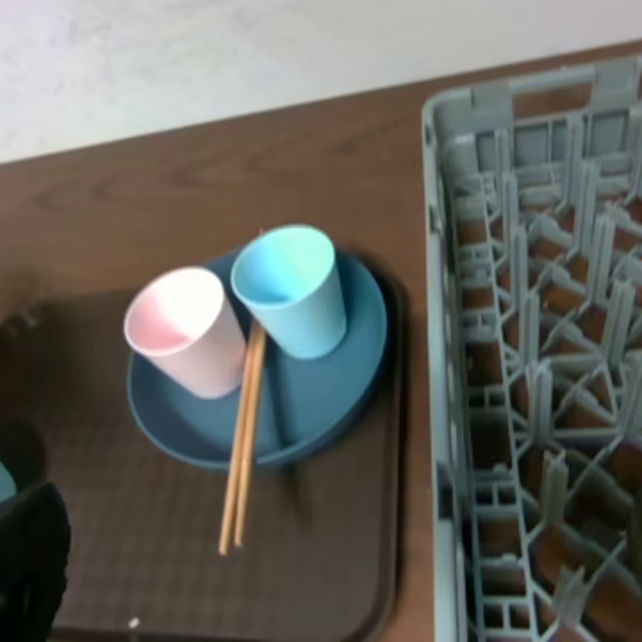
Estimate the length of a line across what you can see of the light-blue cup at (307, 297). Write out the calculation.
True size ≈ 9.9 cm
Opposite edges: (259, 238), (341, 339)
Size in the image = √((341 − 259)² + (339 − 238)²) = 130 px
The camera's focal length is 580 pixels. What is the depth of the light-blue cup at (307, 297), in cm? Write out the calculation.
Distance from the camera = focal length × true size / size in the image = 580 × 9.9 / 130 = 44.2 cm
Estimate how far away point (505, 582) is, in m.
0.33
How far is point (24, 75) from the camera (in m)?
0.70
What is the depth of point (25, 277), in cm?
63.3
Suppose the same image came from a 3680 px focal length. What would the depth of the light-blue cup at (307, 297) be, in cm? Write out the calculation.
Distance from the camera = focal length × true size / size in the image = 3680 × 9.9 / 130 = 280.2 cm
